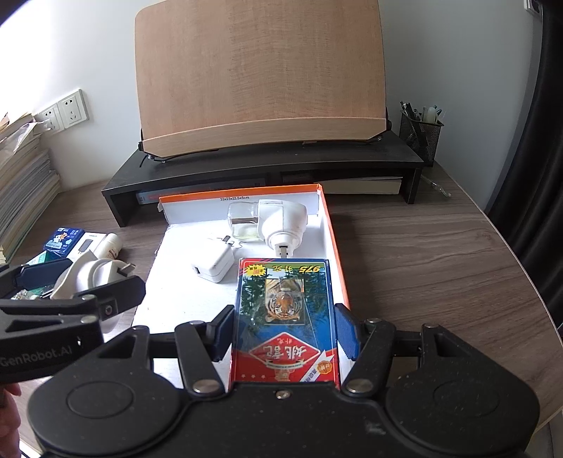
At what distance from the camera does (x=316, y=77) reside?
322mm

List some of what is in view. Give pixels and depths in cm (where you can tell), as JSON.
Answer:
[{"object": "blue tiger-print card box", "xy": [285, 316], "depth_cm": 13.1}, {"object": "small white charger", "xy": [213, 264], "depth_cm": 27.2}, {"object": "clear liquid bottle", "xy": [243, 222]}]

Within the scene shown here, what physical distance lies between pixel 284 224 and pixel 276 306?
0.160m

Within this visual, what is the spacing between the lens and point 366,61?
305mm

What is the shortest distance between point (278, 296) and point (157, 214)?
1.113ft

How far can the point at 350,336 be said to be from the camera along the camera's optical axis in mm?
102

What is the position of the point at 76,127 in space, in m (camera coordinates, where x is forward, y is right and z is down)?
(0.432, -0.493, -0.286)

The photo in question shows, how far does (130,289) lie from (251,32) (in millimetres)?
370

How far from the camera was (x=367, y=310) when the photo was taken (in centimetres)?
25.4

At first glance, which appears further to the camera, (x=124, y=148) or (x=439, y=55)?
(x=124, y=148)

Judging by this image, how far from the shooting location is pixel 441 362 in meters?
0.059

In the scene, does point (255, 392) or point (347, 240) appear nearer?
point (255, 392)

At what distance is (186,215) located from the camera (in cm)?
35.9

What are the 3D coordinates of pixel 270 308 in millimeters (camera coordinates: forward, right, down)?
(134, -6, 32)

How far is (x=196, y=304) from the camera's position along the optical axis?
268 millimetres

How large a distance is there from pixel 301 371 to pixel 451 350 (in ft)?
0.224

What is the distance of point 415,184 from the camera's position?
351mm

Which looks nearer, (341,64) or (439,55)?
(341,64)
